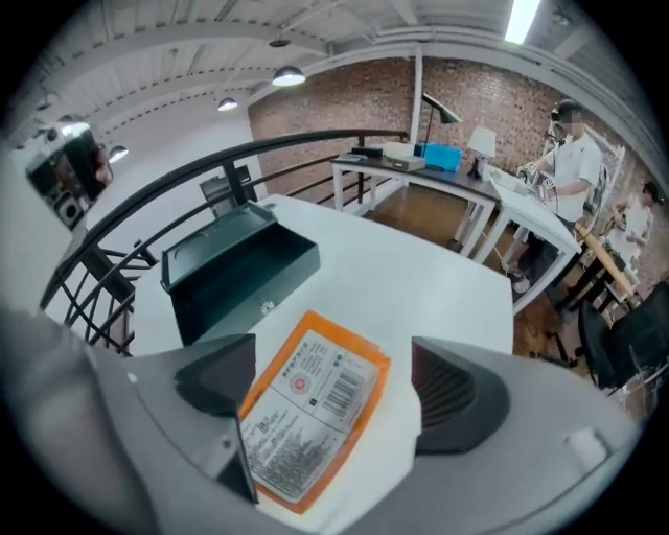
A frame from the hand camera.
Operator: Which is closer: the surface at column 354, row 311, the surface at column 396, row 126?
Robot: the surface at column 354, row 311
Operator: Depth to the surface at column 430, row 303, please. Report lengths in cm.
Robot: around 23.3 cm
Operator: I need the actual distance from the surface at column 211, row 227 to the surface at column 354, row 311, not the on-screen one. Report lengths in cm.
Robot: around 35.4 cm
Operator: Distance from camera to the surface at column 211, row 227: does it exceed 10 cm? Return a boolean.
Robot: true
